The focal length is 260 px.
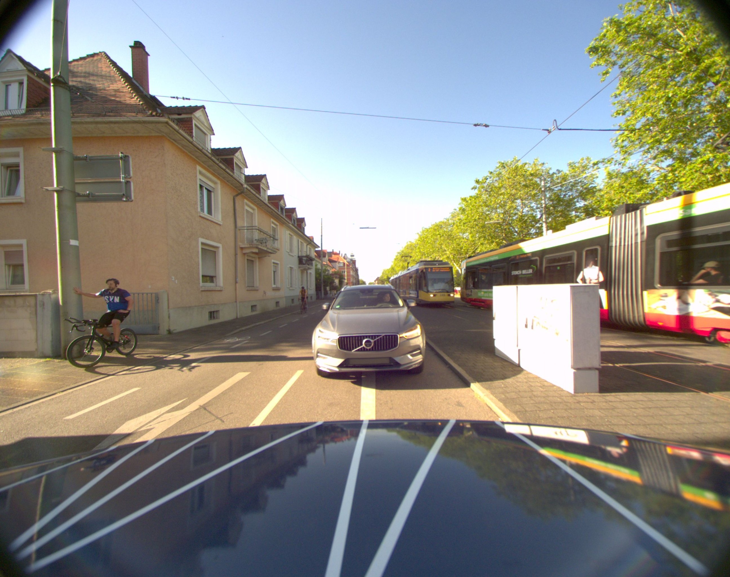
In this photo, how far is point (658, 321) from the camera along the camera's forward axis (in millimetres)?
6098

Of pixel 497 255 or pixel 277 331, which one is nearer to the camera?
pixel 277 331

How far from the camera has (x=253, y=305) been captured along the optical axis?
1595cm

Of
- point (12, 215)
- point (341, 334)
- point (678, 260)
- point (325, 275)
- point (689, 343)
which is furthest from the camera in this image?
point (325, 275)

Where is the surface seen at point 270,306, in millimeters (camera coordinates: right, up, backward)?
(-7004, -1100, -18644)

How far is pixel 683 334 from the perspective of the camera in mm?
5508

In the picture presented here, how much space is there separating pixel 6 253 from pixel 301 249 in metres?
20.4

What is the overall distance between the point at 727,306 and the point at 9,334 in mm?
14989

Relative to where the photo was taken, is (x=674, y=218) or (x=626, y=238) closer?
(x=674, y=218)

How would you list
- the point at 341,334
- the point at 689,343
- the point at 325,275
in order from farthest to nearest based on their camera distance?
the point at 325,275, the point at 689,343, the point at 341,334

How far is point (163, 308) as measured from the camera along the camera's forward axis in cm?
910

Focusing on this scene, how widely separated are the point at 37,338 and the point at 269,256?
1167 cm

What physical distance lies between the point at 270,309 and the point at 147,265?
9718mm

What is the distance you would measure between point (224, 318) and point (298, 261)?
14511 mm

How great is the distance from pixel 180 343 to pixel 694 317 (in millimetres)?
13473

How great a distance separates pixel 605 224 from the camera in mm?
7256

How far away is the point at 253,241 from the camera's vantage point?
14451 mm

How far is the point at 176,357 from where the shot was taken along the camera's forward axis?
23.0 ft

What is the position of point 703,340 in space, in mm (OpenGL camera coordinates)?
(6884, -997, -5239)

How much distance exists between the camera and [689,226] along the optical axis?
17.5ft

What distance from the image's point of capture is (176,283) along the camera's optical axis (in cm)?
972

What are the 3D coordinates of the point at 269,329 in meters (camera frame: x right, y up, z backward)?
(-4.37, -1.71, -11.56)

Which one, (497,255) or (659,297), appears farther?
(497,255)
